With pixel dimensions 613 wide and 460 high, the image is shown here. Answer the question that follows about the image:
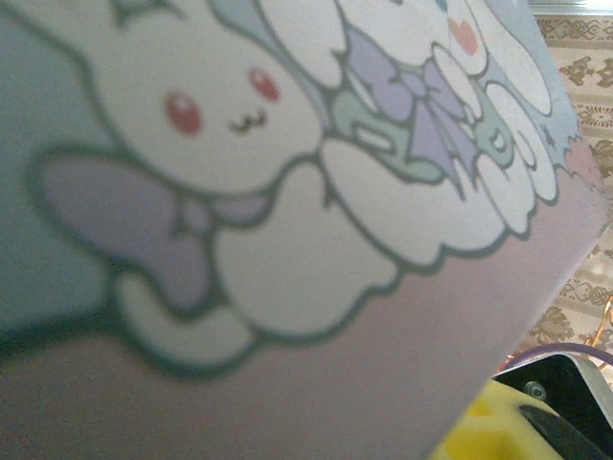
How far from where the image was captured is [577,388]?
0.145 meters

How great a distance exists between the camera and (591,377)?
146 mm

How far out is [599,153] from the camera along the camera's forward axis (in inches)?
23.20

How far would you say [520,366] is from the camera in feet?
0.529

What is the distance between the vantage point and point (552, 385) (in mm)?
150

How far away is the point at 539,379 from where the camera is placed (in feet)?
0.503

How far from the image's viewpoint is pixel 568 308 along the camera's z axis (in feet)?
1.953
